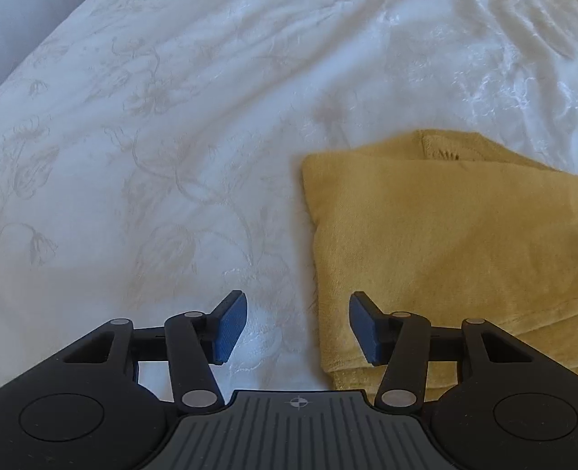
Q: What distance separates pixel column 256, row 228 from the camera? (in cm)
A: 21.0
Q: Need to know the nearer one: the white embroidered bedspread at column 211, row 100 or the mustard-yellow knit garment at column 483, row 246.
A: mustard-yellow knit garment
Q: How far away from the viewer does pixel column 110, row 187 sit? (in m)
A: 0.233
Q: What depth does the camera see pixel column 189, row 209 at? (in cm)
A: 21.7
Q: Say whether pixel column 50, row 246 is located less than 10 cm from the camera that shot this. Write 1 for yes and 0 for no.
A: 0
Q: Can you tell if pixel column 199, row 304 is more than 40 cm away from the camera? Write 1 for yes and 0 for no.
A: 0
